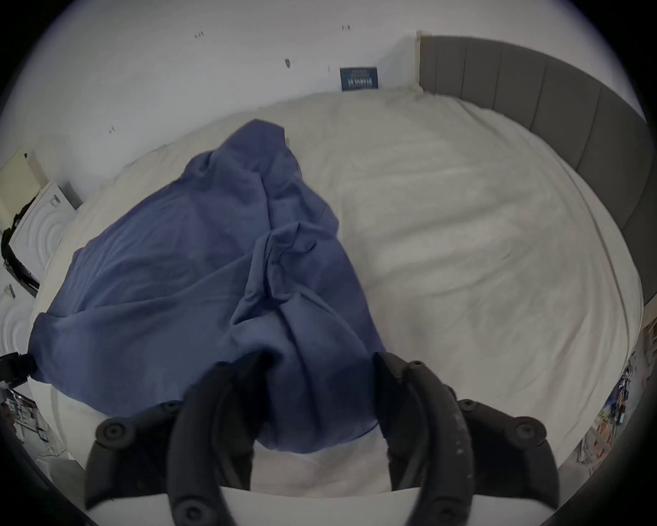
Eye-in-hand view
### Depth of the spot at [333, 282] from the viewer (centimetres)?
14.8 centimetres

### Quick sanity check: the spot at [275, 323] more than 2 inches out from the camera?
Yes

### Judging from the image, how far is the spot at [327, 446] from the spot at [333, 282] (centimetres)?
11.3 centimetres

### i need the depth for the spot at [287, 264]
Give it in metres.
0.157 metres

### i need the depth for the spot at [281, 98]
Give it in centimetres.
71.6 centimetres

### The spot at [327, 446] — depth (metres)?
0.093 metres

